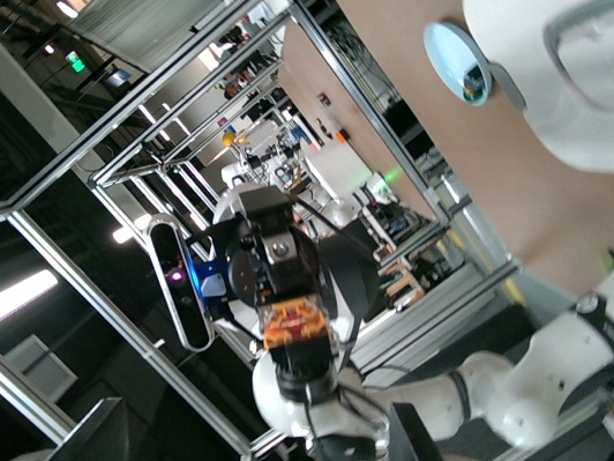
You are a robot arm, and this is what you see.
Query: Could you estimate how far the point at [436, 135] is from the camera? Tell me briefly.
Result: Maybe 1.38 m.
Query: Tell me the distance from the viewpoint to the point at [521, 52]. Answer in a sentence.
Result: The point at [521, 52] sits about 0.45 m away.
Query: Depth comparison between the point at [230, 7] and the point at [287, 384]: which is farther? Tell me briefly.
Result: Looks like the point at [230, 7].
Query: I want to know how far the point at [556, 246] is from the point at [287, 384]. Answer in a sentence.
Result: I get 0.99 m.
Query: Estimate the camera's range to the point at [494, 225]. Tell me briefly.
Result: Around 1.46 m.
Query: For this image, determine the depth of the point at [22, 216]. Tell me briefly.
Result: Estimated at 1.32 m.
